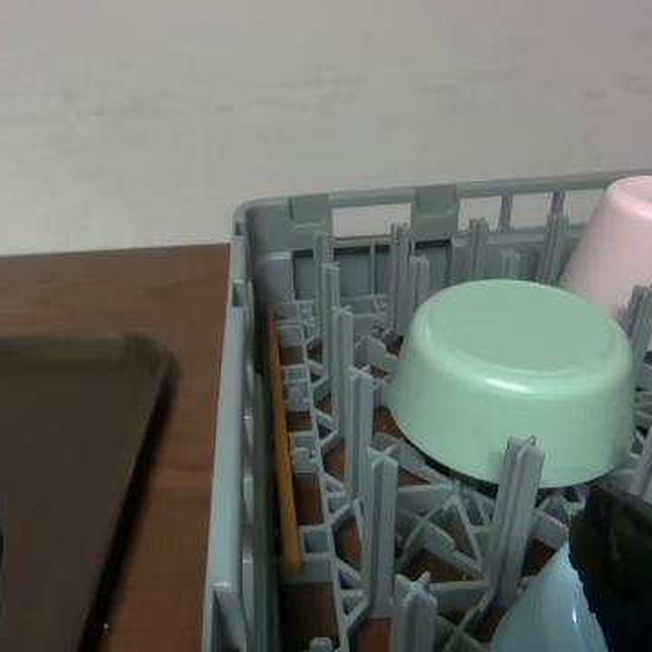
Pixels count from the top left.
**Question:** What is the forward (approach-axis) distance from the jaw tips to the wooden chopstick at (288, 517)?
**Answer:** 14.9 cm

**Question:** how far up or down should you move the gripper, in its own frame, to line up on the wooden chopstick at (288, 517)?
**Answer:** down by 13.3 cm

